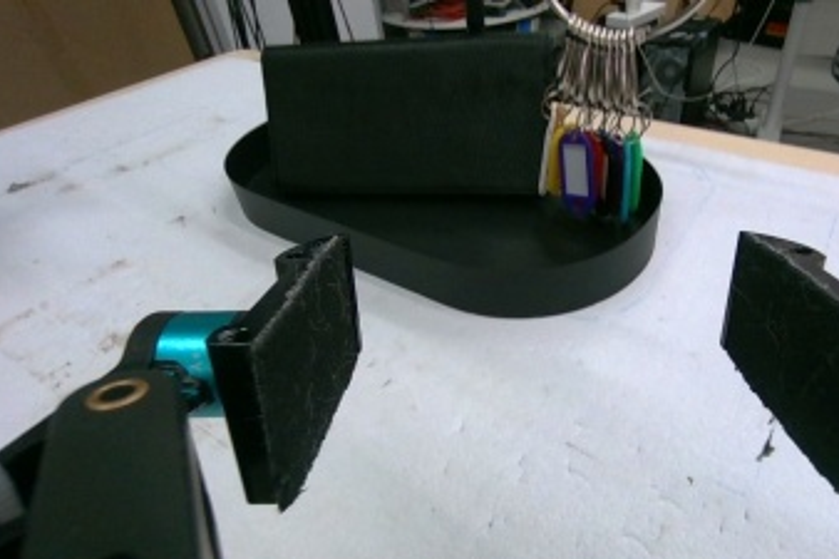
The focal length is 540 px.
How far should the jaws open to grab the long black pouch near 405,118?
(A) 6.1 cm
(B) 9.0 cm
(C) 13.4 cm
B

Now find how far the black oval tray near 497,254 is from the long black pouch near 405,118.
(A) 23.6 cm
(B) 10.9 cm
B

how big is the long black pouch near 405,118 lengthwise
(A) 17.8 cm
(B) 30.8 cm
A

